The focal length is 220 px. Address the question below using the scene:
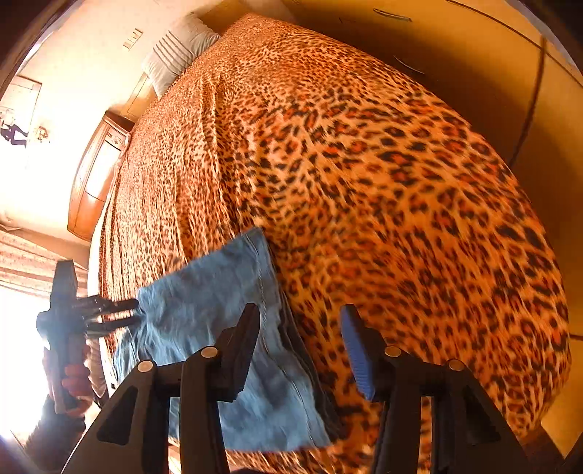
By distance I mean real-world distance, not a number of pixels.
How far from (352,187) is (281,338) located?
0.143m

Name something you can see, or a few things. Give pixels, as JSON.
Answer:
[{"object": "curtain", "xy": [26, 263]}]

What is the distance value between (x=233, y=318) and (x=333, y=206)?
14.0cm

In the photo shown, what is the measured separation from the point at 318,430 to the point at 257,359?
8.3cm

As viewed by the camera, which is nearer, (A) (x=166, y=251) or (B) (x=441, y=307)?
(B) (x=441, y=307)

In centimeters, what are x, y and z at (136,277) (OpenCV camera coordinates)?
(-34.9, 6.2, 39.3)

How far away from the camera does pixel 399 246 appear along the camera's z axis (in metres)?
0.158

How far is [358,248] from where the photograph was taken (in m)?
0.173

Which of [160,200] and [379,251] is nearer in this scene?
[379,251]

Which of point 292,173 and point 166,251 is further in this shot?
point 166,251

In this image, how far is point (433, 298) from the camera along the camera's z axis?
0.137m

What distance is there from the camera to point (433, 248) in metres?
0.144

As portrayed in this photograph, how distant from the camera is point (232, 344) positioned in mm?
85

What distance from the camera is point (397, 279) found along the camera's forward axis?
6.05 inches

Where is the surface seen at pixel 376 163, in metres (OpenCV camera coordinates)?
(0.072, -0.076, 0.180)

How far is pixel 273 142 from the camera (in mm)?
250

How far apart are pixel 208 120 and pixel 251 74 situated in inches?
5.07

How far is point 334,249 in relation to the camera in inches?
7.23
